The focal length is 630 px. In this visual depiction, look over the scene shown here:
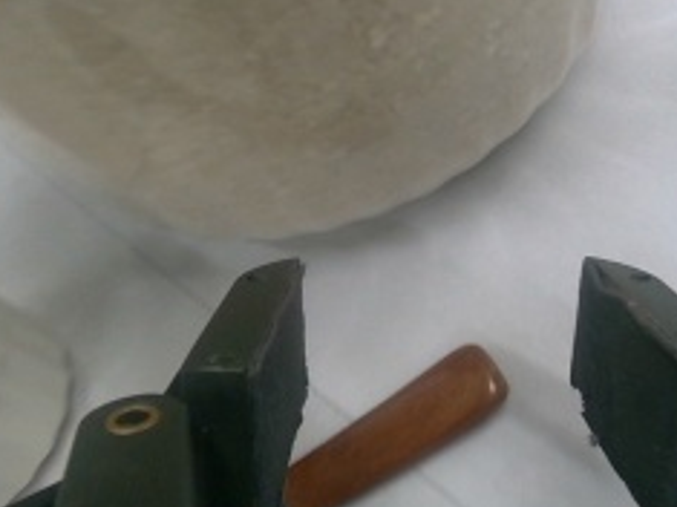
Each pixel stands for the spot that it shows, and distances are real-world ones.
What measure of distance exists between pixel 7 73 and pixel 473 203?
4.13 inches

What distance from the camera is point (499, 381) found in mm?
132

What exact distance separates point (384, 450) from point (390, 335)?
29mm

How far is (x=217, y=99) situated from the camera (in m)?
0.106

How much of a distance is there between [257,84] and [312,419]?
0.262 feet

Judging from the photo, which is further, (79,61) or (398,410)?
(398,410)

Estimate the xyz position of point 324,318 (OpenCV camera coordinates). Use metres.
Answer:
(-0.003, 0.017, 0.160)

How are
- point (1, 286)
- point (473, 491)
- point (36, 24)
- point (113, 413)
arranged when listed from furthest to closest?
point (1, 286) → point (473, 491) → point (36, 24) → point (113, 413)

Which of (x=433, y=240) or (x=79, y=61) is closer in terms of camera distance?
(x=79, y=61)

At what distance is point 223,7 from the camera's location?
0.092 m

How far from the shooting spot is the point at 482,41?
0.374 ft

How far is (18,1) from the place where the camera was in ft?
0.298

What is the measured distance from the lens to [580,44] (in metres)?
0.143

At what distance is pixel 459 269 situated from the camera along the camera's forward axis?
153 mm

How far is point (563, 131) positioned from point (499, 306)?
5.2cm

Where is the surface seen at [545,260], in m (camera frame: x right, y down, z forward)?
(0.049, 0.002, 0.146)

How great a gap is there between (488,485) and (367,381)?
0.037 meters

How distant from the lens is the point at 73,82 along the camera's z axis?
0.105 m

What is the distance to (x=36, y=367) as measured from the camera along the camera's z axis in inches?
6.40

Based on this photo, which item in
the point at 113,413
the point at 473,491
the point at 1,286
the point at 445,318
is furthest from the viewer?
the point at 1,286

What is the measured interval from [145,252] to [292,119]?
3.90 inches

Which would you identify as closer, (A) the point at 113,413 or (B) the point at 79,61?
(A) the point at 113,413

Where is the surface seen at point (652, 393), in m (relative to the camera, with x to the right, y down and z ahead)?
(0.039, 0.017, 0.074)
